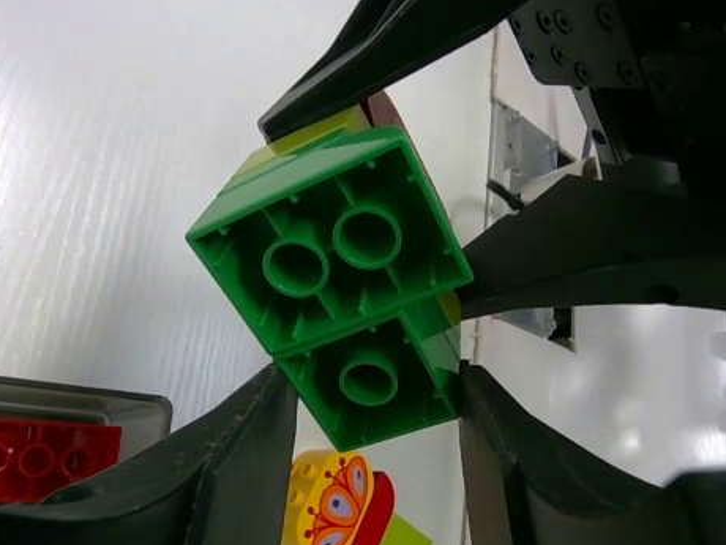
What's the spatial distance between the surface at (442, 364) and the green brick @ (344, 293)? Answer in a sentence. The vector from the surface at (442, 364) to the green brick @ (344, 293) has a length of 2.8 cm.
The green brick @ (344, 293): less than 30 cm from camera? Yep.
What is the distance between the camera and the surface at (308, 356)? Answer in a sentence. The z-distance from the camera to the surface at (308, 356) is 13.8 cm.
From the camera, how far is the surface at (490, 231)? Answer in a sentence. From the viewpoint of this photo, the surface at (490, 231) is 20.2 cm away.
